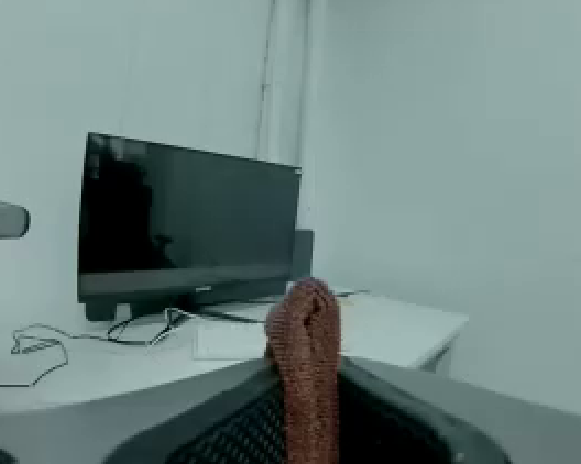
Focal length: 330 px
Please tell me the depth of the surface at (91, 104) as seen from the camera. 32.3 in
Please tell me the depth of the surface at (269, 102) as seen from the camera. 46.8 in
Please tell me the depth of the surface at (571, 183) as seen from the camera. 33.3 in
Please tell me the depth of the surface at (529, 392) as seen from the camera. 36.9 in
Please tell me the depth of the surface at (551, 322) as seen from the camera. 35.3 in
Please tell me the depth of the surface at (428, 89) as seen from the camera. 45.3 in
